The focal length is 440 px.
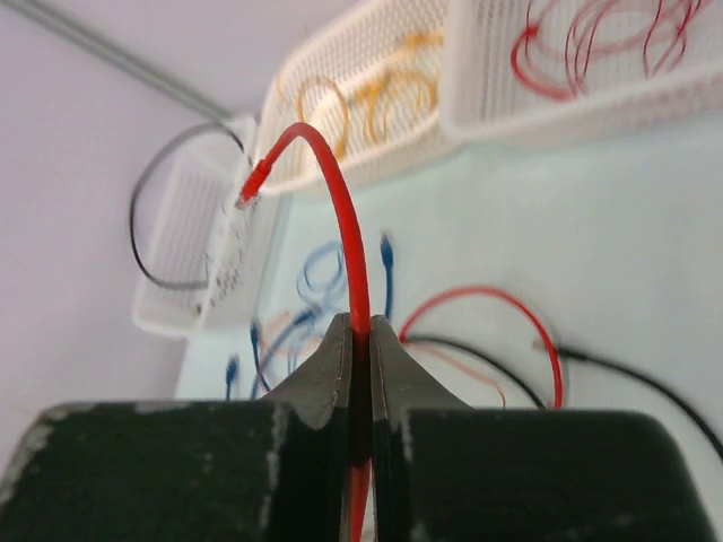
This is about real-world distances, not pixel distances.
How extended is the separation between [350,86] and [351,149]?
115 millimetres

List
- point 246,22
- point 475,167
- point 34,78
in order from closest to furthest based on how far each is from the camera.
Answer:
point 475,167
point 246,22
point 34,78

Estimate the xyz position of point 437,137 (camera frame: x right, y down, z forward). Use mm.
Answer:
(75, -143, 462)

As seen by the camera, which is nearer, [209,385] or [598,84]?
[598,84]

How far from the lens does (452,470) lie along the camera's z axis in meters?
0.030

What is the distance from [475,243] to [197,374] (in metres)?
0.554

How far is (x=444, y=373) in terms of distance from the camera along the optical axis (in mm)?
446

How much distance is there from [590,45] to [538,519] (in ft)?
1.657

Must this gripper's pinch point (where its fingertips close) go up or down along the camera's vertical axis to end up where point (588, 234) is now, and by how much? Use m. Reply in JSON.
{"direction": "up", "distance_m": 0.052}

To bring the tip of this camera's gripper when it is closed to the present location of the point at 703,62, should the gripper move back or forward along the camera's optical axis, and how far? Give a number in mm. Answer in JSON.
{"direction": "forward", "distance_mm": 116}

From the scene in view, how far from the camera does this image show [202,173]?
845 mm

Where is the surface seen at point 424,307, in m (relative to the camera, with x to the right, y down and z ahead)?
(0.063, 0.037, 0.483)

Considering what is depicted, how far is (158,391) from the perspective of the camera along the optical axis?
82.8 cm

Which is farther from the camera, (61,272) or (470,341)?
(61,272)

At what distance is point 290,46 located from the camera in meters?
0.692

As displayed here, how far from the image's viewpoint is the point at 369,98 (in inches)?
25.14

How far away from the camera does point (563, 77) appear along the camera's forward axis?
17.09 inches

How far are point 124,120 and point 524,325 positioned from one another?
30.48 inches

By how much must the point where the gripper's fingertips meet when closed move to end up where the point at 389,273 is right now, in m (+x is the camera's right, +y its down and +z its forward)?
(0.028, -0.017, 0.377)

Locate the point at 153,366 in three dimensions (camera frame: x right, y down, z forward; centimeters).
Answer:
(-40.0, 17.4, 82.2)

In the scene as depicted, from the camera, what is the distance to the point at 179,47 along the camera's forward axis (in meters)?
0.739

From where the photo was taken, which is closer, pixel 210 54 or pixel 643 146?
pixel 643 146

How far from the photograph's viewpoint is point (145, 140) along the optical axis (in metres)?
0.819

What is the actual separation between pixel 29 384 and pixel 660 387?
0.837 meters

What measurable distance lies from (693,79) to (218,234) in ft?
2.456

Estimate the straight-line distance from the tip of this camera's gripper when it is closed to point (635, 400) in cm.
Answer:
28.4

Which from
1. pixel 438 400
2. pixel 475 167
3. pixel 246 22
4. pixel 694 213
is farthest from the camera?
pixel 246 22
